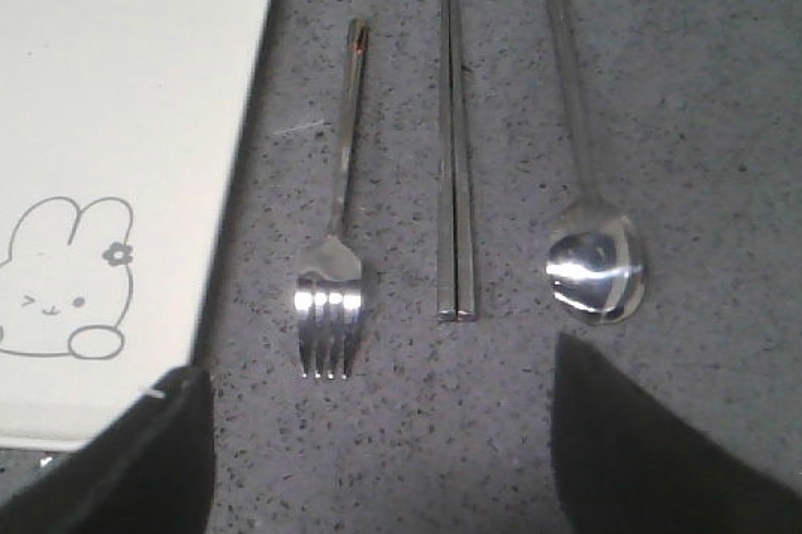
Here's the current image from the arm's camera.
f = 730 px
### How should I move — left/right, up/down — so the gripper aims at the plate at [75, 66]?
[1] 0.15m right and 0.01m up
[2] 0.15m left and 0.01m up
2

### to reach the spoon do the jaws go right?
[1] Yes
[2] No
1

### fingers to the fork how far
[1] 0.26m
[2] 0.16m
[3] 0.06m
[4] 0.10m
2

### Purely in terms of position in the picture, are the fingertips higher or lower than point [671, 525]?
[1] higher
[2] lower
1

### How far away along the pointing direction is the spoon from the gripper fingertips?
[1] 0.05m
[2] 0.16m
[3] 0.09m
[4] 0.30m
2

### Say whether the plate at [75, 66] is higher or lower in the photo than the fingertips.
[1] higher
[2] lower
1

